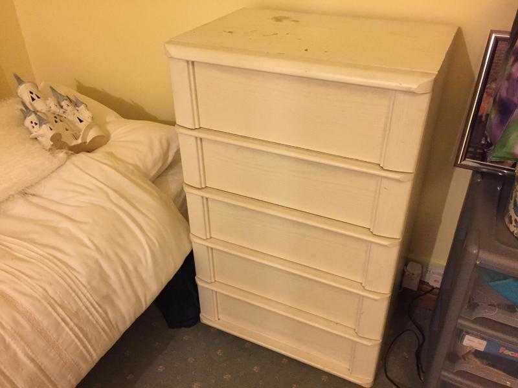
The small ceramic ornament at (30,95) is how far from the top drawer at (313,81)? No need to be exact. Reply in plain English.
The Euclidean distance from the top drawer at (313,81) to the small ceramic ornament at (30,95) measures 0.8 metres.

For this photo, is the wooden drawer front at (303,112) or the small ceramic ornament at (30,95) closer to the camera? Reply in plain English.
Between the wooden drawer front at (303,112) and the small ceramic ornament at (30,95), the one more in the foreground is the wooden drawer front.

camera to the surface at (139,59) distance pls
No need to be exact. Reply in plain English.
Seen from the camera, the surface at (139,59) lies at a depth of 2.1 metres.

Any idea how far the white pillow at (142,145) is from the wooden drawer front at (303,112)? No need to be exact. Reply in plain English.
distance from the white pillow at (142,145) to the wooden drawer front at (303,112) is roughly 0.6 metres

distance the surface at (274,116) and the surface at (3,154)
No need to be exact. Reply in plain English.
Between the surface at (274,116) and the surface at (3,154), the distance is 0.7 metres.

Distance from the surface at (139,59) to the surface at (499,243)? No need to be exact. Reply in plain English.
A string stretched from the surface at (499,243) to the surface at (139,59) would measure 1.2 metres.

